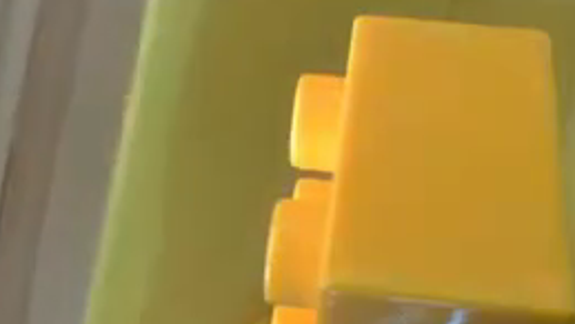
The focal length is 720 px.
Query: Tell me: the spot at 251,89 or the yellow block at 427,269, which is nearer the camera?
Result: I'd say the yellow block at 427,269.
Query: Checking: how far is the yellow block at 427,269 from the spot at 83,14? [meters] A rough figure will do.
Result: It's about 0.16 m.
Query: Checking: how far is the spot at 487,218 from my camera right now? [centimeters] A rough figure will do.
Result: Roughly 6 cm from the viewpoint.
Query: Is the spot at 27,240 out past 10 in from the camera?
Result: no
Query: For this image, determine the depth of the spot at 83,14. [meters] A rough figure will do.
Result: The spot at 83,14 sits about 0.20 m away.
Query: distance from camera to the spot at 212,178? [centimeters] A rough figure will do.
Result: Its depth is about 21 cm.
